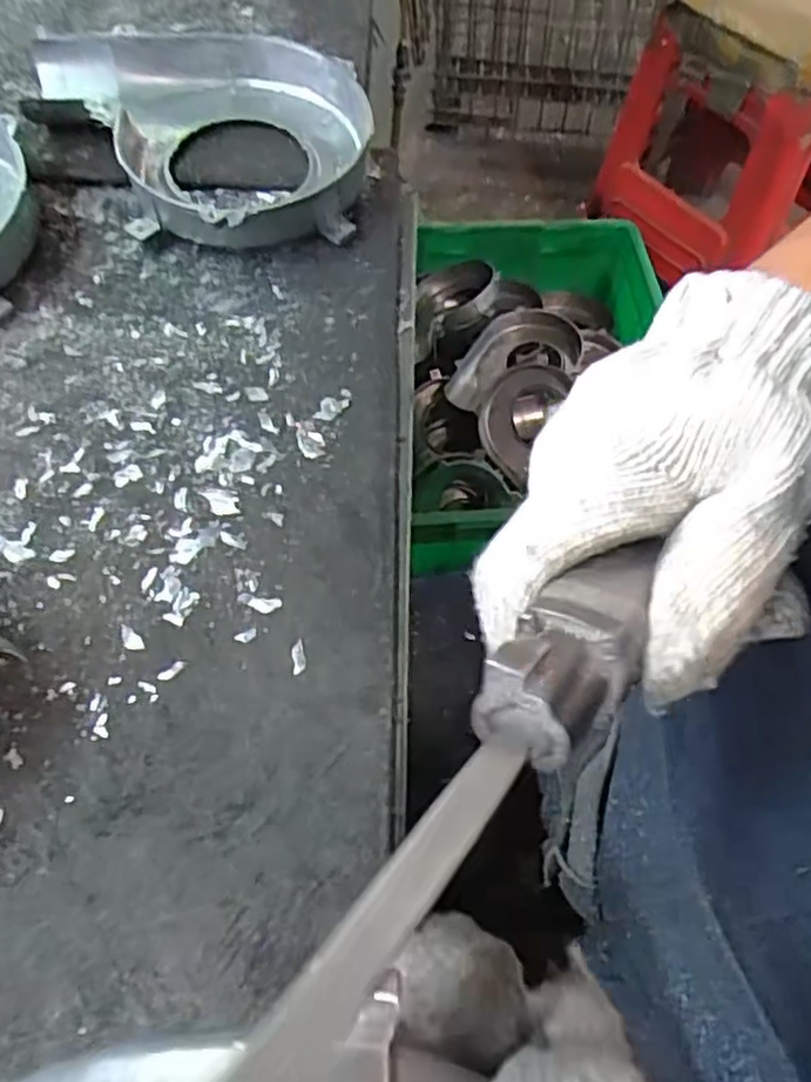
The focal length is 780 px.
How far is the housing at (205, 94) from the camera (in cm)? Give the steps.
Edges: (42, 100), (369, 100)
True size: about 19.4 cm
Apparent size = 369 - 42 = 327 px
Depth = focal length * true size / apparent size = 780 * 19.4 / 327 = 46.3 cm
